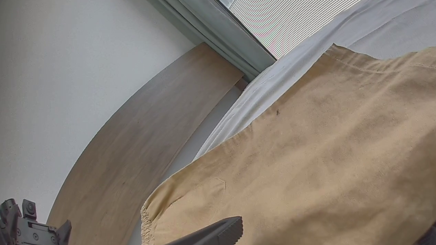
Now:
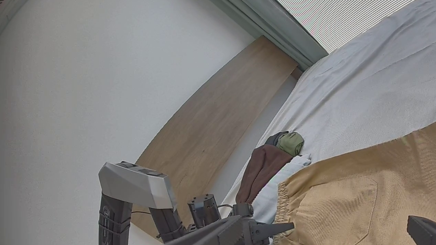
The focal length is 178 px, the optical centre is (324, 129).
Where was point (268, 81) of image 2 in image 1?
[205, 95]
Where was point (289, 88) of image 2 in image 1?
[229, 102]
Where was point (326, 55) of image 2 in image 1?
[274, 62]
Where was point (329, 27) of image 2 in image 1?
[277, 30]
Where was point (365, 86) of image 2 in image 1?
hidden
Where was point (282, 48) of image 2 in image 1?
[224, 56]
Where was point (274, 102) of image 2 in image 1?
[212, 120]
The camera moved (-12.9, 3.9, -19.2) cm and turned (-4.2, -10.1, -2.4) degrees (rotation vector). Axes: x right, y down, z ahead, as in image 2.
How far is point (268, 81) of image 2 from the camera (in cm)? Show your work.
Same point in image 1: (205, 95)
Lens distortion: too large to triangulate
Estimated depth ≈ 123.0 cm
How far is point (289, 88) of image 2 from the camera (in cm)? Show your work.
Same point in image 1: (229, 102)
Lens distortion: too large to triangulate
Estimated depth ≈ 135.5 cm
